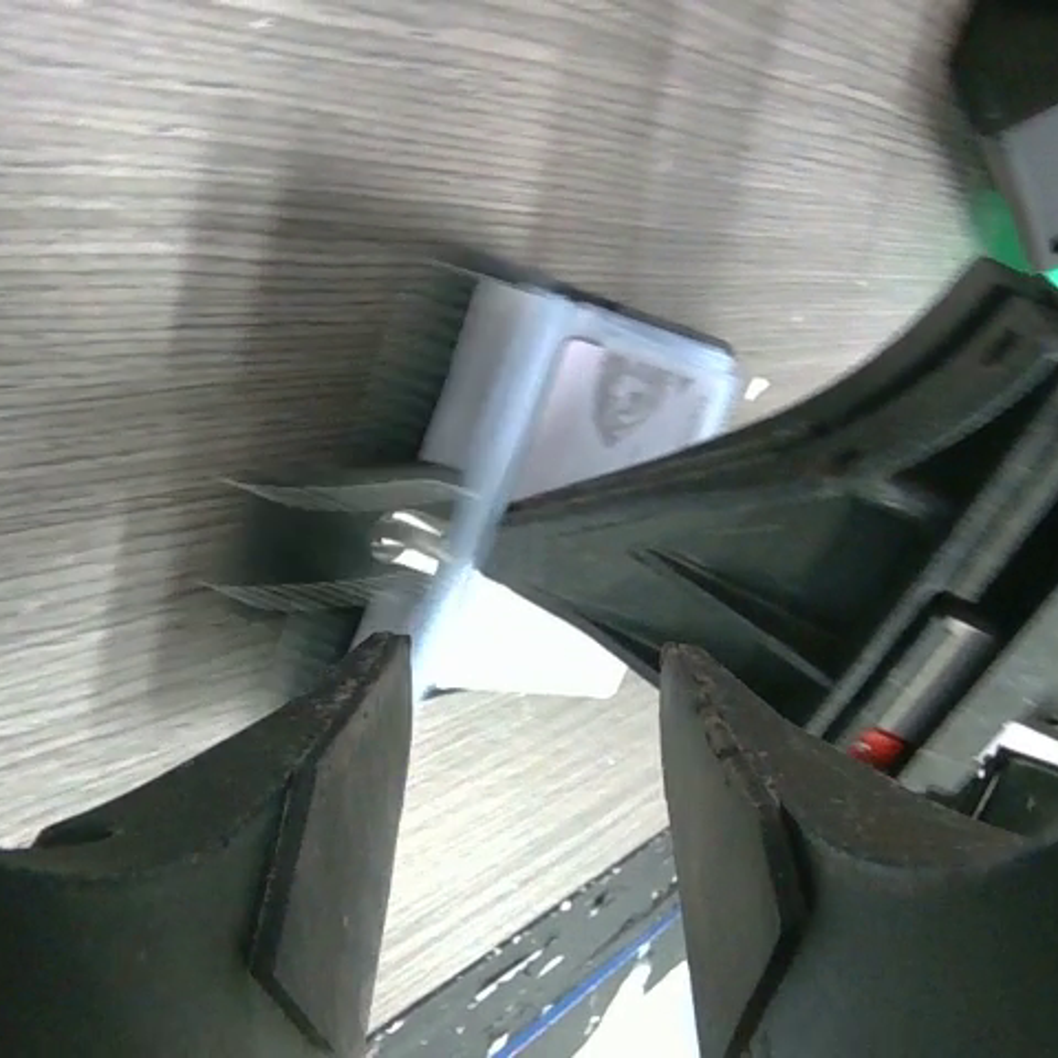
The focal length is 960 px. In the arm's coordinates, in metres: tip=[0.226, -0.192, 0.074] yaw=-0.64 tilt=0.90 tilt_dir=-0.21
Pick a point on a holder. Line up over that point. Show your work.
Holder: at (505, 408)
Going straight down, the gripper lands at: (300, 524)
Error right in the picture ~ 0.047 m
Error up in the picture ~ 0.012 m
Picture right, in the arm's axes = (cos(yaw), sin(yaw)) = (cos(-0.64), sin(-0.64)) = (0.802, -0.597)
Picture up, in the arm's axes = (-sin(yaw), cos(yaw)) = (0.597, 0.802)
Move = error right * picture right + error up * picture up = 0.047 * (0.802, -0.597) + 0.012 * (0.597, 0.802) = (0.045, -0.018) m
Target = tip + move = (0.226, -0.192) + (0.045, -0.018) = (0.271, -0.210) m
Length of the move = sqrt(0.045**2 + (-0.018)**2) = 0.048 m
Lined up to begin with (within 0.02 m)? 0.048 >= 0.02, so no
